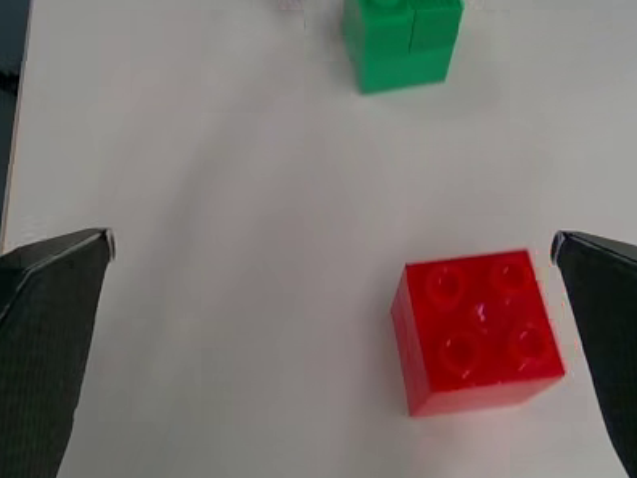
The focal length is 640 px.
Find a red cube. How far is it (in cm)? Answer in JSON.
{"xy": [476, 346], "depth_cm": 14.0}
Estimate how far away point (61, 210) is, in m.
0.198
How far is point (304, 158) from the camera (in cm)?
20.6
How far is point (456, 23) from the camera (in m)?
0.193
